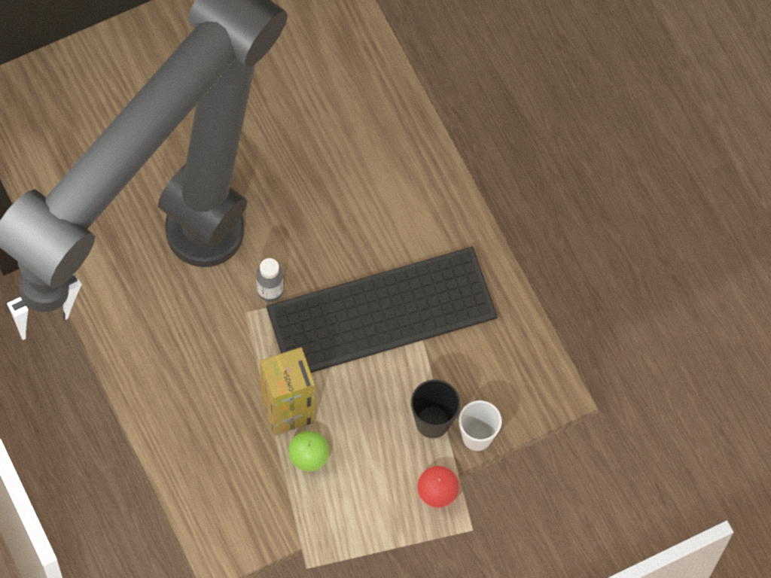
1. Tell me which of the box at (287,390) and the spot at pixel (607,296) sits nearer to the lens.
the box at (287,390)
2. Depth of the spot at pixel (149,64) from the viewer?
approximately 4.86m
3. Camera-to-keyboard at (384,310) range?
approximately 4.70m
4. What's the straight distance from the box at (287,390) over to the keyboard at (384,310)?
approximately 0.31m
5. Estimate the true distance between the spot at pixel (149,64) and the cup at (479,424).
approximately 0.84m
6. In three-dimensional space, how far apart are the spot at pixel (391,539) and the spot at pixel (222,31)?
approximately 0.93m
